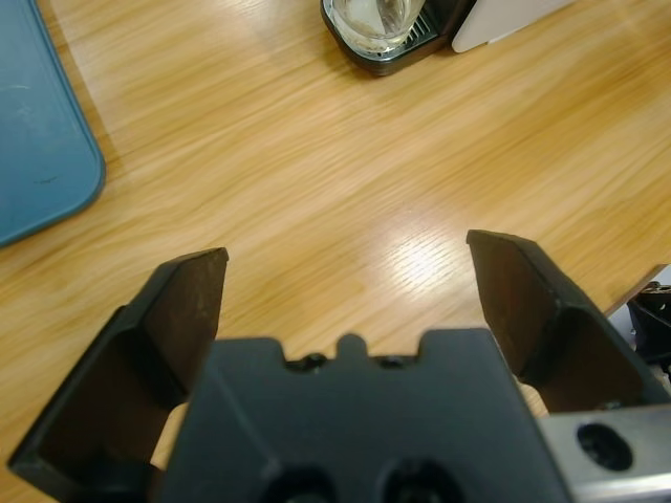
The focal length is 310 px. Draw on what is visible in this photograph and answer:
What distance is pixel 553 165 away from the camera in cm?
28.7

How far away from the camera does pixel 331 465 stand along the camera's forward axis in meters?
0.040

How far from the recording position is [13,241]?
21.1cm

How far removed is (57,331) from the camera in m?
0.216

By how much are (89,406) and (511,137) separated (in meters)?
0.336

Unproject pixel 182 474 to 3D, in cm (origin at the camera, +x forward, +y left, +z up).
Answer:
(4.1, 2.1, -2.7)

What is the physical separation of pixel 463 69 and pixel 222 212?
247 mm

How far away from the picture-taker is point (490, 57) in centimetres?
28.6

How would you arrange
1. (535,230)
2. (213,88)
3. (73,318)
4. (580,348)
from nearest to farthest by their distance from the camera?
(580,348)
(73,318)
(213,88)
(535,230)

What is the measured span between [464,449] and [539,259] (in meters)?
0.065

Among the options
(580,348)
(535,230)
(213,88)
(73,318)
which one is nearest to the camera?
(580,348)

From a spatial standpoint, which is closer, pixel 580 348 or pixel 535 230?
pixel 580 348

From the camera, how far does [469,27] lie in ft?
0.801

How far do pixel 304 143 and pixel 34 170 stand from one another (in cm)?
19.8

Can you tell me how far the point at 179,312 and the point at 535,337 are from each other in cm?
9.7

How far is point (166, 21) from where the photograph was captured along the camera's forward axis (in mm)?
243

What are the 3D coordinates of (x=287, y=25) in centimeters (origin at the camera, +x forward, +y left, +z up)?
(25.8, 4.6, 20.5)

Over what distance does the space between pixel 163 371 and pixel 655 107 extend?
19.01 inches

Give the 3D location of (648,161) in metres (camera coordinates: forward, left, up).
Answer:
(0.305, -0.308, 0.111)

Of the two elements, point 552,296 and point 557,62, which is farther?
point 557,62

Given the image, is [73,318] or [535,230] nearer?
[73,318]

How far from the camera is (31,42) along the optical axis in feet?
0.734

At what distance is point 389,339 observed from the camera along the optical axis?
0.252 meters
